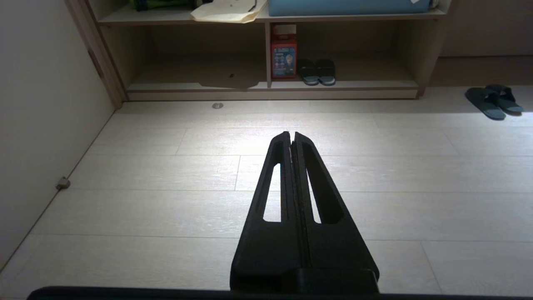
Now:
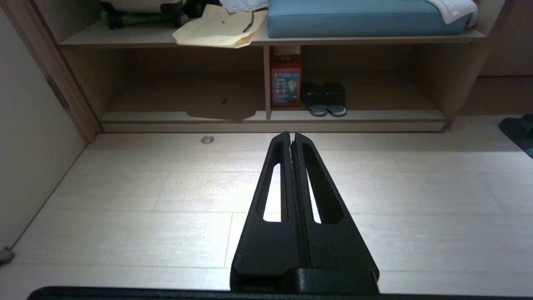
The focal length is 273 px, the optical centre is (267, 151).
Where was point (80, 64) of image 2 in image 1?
[112, 40]
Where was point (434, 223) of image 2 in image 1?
[402, 162]
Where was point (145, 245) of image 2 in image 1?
[171, 177]
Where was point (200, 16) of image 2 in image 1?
[211, 1]
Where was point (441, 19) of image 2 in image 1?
[408, 0]
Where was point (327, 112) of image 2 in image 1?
[318, 82]
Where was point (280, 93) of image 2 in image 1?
[278, 66]
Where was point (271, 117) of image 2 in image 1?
[271, 86]
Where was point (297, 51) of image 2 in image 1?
[293, 31]
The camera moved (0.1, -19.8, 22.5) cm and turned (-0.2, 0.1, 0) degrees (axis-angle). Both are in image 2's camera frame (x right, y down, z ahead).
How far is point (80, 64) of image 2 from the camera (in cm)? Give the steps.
Match in image 1: (112, 40)
Lens distortion: small
With the camera's turn undone = (112, 40) rotated by (0.2, -0.1, 0) degrees = (111, 39)
Shift in x = 111 − 80 = 31 px
Pixels from centre = 111 − 267 = -156 px
Depth = (focal length × move right − pixels from centre × move ahead) / shift = (273 × 0.1 − (-156) × 22.5) / 31 = (27.3 − (-3510)) / 31 = 3537.3 / 31 = 114.1 cm
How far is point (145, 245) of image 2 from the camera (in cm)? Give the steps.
Match in image 1: (171, 177)
Lens distortion: small
With the camera's turn undone = (171, 177) rotated by (0.2, -0.1, 0) degrees = (170, 176)
Shift in y = 176 − 245 = -69 px
Pixels from centre = 176 − 151 = 25 px
Depth = (focal length × move down − pixels from centre × move ahead) / shift = (273 × (-19.8) − 25 × 22.5) / (-69) = (-5405.4 − 562.5) / (-69) = -5967.9 / (-69) = 86.5 cm
